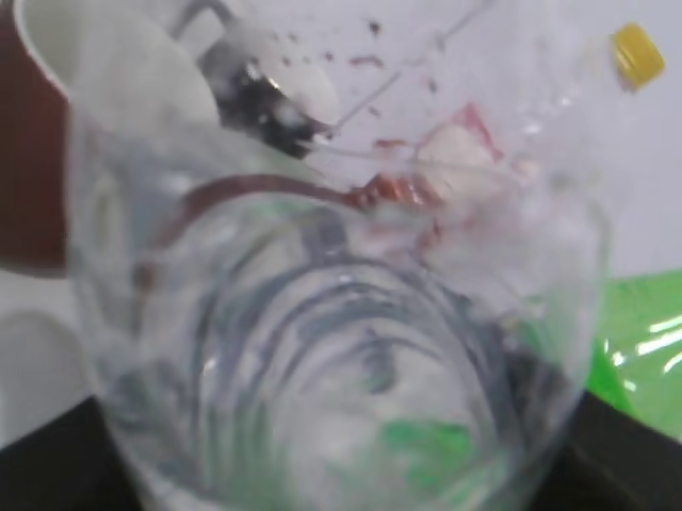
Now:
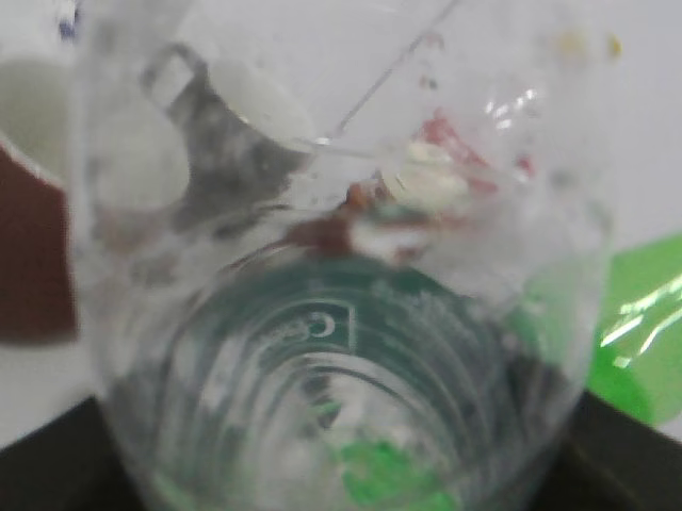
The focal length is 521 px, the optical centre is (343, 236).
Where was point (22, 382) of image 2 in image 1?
[10, 301]
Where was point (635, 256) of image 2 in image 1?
[660, 278]
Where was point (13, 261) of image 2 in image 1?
[25, 173]
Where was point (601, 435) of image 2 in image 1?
on the gripper
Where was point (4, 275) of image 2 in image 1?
[13, 186]
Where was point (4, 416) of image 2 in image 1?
out of view
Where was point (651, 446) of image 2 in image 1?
on the gripper
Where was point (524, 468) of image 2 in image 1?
on the gripper
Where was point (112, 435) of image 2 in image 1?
on the gripper
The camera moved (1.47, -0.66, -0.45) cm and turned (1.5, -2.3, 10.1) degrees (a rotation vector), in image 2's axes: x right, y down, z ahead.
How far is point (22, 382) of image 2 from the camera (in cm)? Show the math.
Same point in image 1: (10, 301)
Lens distortion: small
Without the rotation = (10, 301) rotated by (-1.5, 2.3, -10.1) degrees = (54, 368)
Shift in x = 54 - 22 = 32 px
Pixels from centre = 54 - 343 = -289 px
Depth = (focal length × move right - pixels from centre × move ahead) / shift = (521 × 1.47 - (-289) × (-0.45)) / 32 = (765.87 - 130.05) / 32 = 635.82 / 32 = 19.9 cm
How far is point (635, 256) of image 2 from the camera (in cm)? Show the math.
Same point in image 1: (660, 278)
Lens distortion: small
Without the rotation = (660, 278) rotated by (-1.5, 2.3, -10.1) degrees = (693, 233)
Shift in x = 693 - 635 = 58 px
Pixels from centre = 693 - 343 = 350 px
Depth = (focal length × move right - pixels from centre × move ahead) / shift = (521 × 1.47 - 350 × (-0.45)) / 58 = (765.87 - (-157.5)) / 58 = 923.37 / 58 = 15.9 cm
